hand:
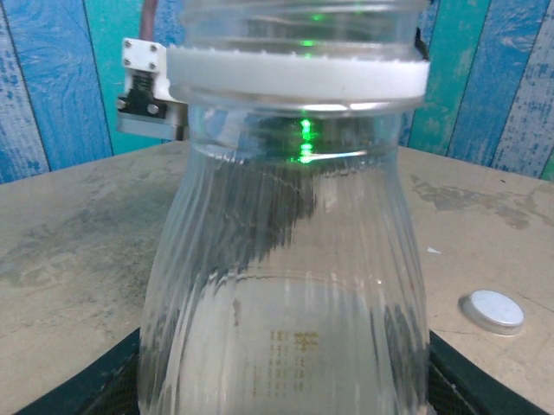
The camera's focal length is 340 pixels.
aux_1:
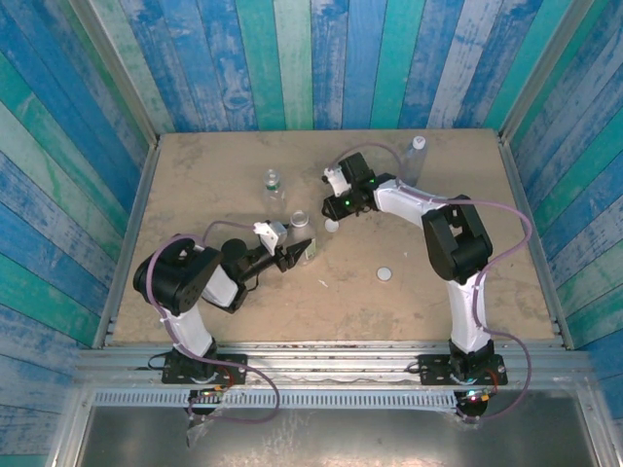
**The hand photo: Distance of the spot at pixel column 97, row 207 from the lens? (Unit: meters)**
0.384

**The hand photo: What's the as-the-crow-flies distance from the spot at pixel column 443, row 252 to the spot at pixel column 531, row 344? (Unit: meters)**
0.115

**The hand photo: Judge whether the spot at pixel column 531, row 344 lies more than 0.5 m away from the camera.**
no

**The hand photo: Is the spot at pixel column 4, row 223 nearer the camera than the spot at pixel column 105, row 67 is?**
yes

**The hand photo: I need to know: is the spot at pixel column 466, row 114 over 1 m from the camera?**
no

